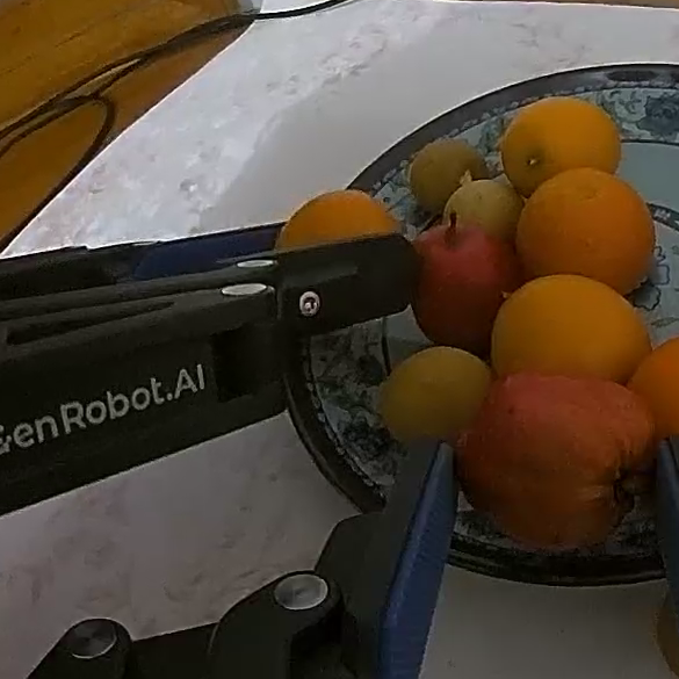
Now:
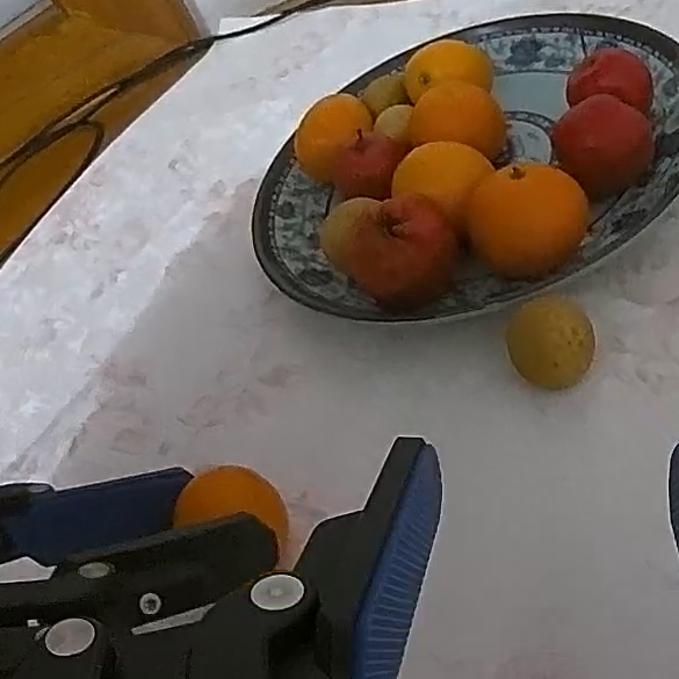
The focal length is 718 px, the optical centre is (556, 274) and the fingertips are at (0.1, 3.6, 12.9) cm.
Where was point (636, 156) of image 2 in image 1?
out of view
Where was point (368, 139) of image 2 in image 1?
[461, 230]
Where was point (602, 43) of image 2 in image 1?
out of view
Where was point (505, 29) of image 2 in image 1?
[640, 77]
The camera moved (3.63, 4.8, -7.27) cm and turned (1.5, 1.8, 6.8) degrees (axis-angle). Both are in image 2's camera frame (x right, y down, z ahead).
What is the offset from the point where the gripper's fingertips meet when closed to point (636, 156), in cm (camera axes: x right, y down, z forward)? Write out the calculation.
Match in image 1: out of view, so can't triangulate
Estimated depth ≈ 22.0 cm
Right of the camera = (x − centre x) × depth / focal length = (636 − 556) × 22.0 / 718 = 2.5 cm
Down from the camera = (y − centre y) × depth / focal length = (156 − 274) × 22.0 / 718 = -3.6 cm
Offset = (right, down, depth) − fingertips = (2.5, -3.6, 22.0) − (0.1, 3.6, 12.9) = (2.4, -7.2, 9.1) cm
Would closing now pinch that exact spot? no
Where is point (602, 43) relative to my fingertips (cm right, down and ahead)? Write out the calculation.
Match in image 1: out of view, so can't triangulate
Estimated depth ≈ 29.4 cm
Right of the camera ≈ 2.0 cm
Down from the camera ≈ -9.8 cm
Offset = (right, down, depth) − fingertips = (2.0, -9.8, 29.4) − (0.1, 3.6, 12.9) = (1.9, -13.4, 16.5) cm
Would closing now pinch that exact spot? no
